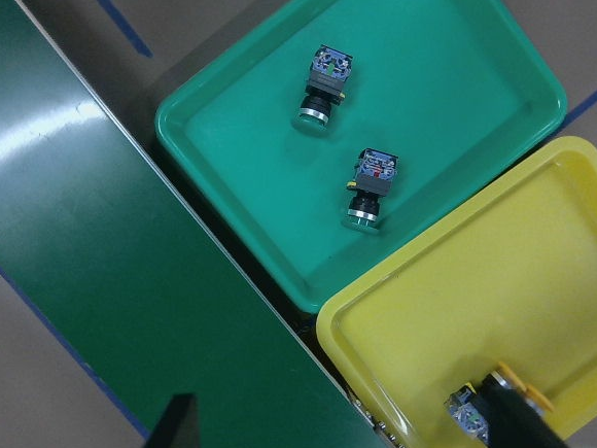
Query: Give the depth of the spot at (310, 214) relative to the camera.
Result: It's about 480 mm away.
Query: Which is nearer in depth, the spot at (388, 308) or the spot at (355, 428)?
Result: The spot at (355, 428), by the look of it.
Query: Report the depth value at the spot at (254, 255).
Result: Roughly 476 mm from the viewpoint.
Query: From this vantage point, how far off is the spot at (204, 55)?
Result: The spot at (204, 55) sits about 465 mm away.
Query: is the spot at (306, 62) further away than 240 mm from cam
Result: yes
